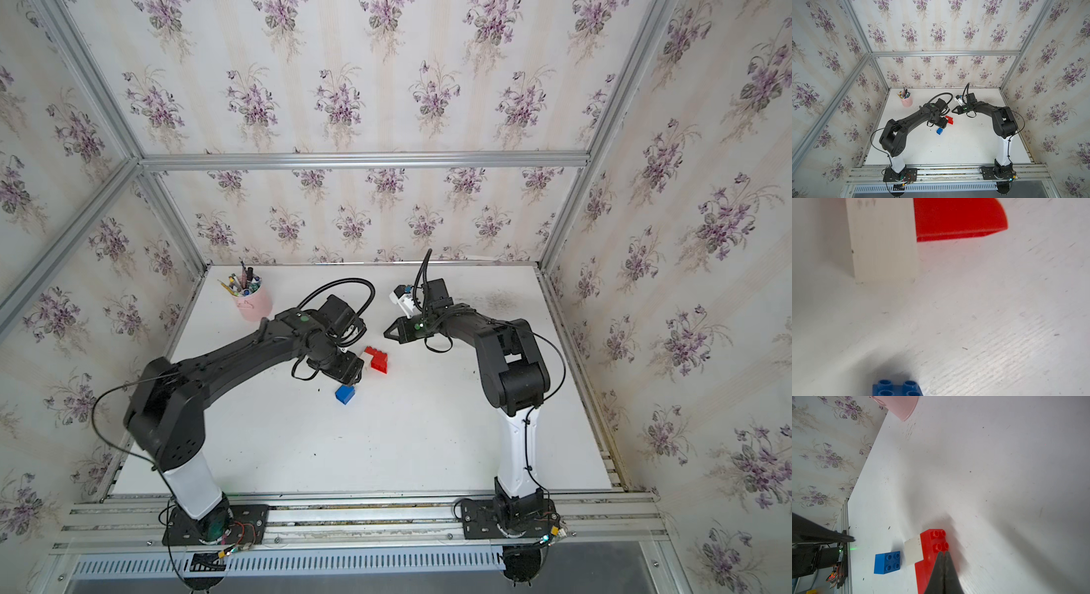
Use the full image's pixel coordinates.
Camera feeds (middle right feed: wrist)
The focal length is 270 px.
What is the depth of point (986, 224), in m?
0.137
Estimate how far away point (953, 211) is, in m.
0.134
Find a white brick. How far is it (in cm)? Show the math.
Position in the image: (881, 238)
Edges: (850, 240), (916, 234)
Span in the image = √((916 − 850)² + (240 − 234)²) = 66 px
Physical span ≈ 3.2 cm
Depth = focal length × physical span ÷ span in the image = 270 × 3.2 ÷ 66 = 13.1 cm
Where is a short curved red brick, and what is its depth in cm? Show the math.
Position in the image: (957, 216)
Edges: (915, 216), (1003, 210)
Span in the image = √((1003 − 915)² + (216 − 210)²) = 88 px
Physical span ≈ 4.5 cm
Depth = focal length × physical span ÷ span in the image = 270 × 4.5 ÷ 88 = 13.8 cm
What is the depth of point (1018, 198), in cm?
16.7
